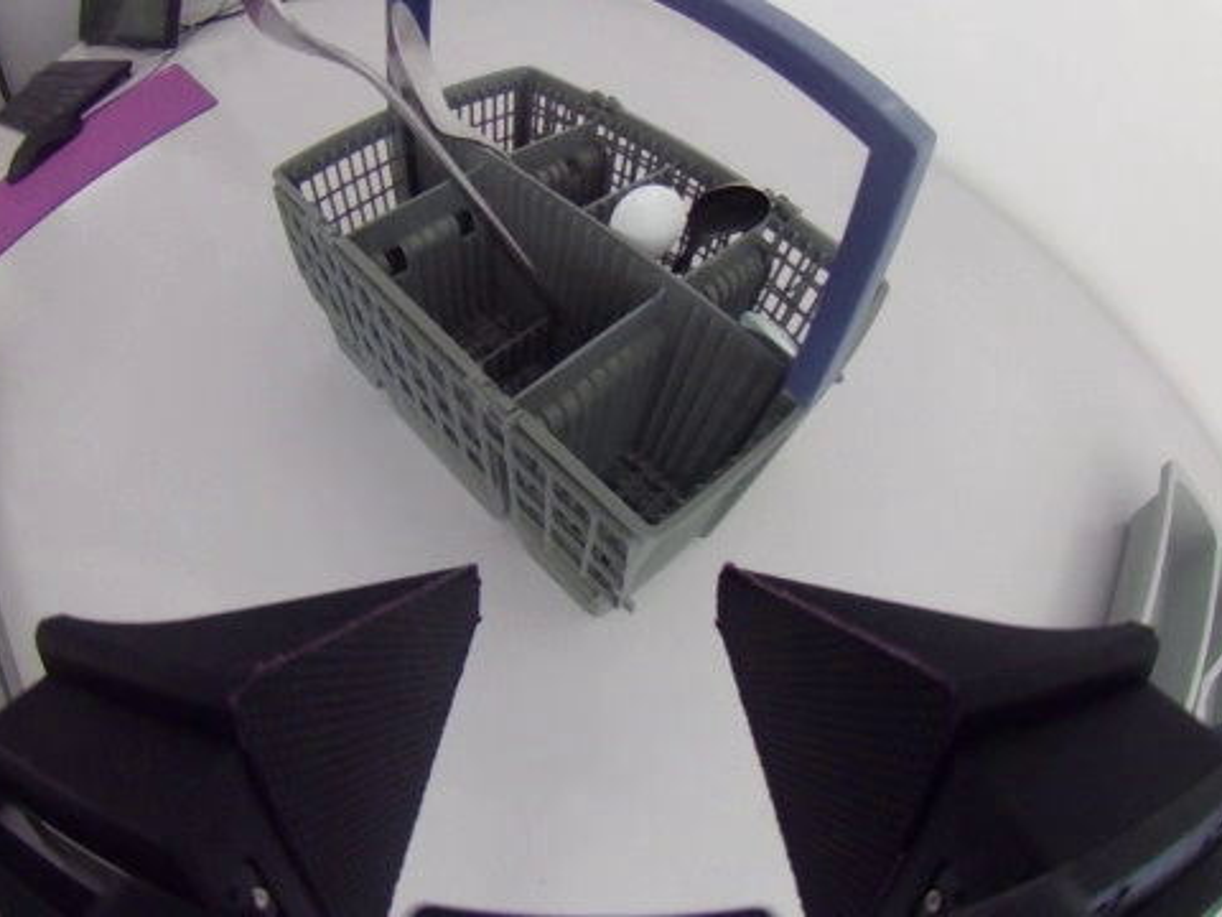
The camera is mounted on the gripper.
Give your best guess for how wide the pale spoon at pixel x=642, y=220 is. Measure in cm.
~2.3 centimeters.
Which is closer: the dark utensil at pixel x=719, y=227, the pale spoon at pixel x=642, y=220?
The pale spoon.
